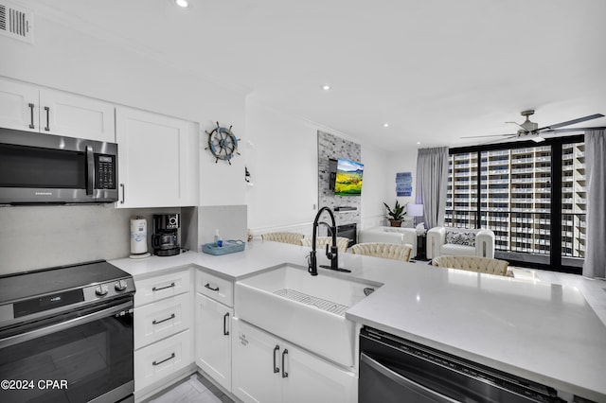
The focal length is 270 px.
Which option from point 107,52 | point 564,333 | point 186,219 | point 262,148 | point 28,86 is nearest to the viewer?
point 564,333

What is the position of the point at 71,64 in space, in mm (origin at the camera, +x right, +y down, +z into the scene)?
(-1478, -873, 1735)

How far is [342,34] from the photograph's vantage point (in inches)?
75.7

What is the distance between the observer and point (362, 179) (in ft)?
17.9

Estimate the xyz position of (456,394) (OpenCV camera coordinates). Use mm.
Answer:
(496, 622, 877)

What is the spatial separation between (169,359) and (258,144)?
2.40 metres

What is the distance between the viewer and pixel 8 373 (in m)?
1.28

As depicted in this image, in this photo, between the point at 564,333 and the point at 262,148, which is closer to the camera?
the point at 564,333

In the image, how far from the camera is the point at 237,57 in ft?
7.29

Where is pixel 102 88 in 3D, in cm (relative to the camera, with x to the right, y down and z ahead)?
(-137, -77, 186)

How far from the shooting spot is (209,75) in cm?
247

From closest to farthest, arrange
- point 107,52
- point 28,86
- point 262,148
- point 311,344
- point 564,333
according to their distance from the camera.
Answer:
point 564,333
point 311,344
point 28,86
point 107,52
point 262,148

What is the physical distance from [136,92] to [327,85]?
173cm

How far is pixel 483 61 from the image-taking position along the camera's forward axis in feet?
7.52

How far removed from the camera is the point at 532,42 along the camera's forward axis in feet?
6.57

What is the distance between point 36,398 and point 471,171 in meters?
7.27

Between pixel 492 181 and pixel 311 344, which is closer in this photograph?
pixel 311 344

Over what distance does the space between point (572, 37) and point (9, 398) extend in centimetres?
397

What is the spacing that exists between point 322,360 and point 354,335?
0.23 metres

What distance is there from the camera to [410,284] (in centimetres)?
155

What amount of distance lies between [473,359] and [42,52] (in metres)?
2.64

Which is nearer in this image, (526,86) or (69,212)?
(69,212)

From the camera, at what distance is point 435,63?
2.34 meters
